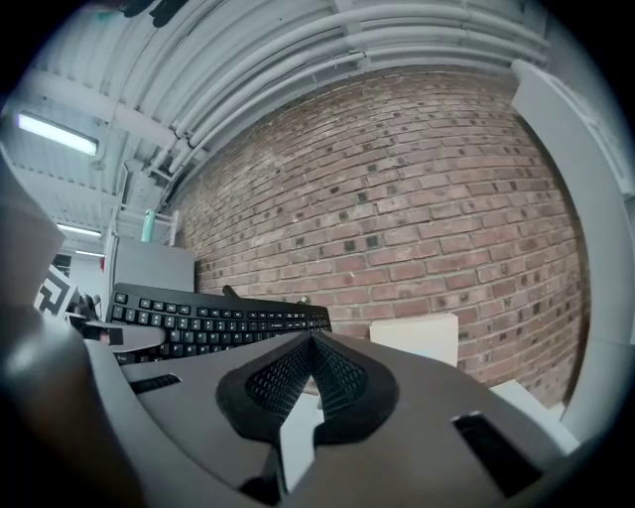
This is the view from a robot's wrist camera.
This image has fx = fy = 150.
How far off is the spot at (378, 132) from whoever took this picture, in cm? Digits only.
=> 52.9
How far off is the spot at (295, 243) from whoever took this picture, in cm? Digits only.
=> 61.7
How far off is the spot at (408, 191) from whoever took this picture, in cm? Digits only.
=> 46.2
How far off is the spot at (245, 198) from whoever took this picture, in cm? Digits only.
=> 79.6
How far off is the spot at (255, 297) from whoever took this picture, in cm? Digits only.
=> 66.9
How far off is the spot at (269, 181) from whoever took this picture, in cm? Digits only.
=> 73.8
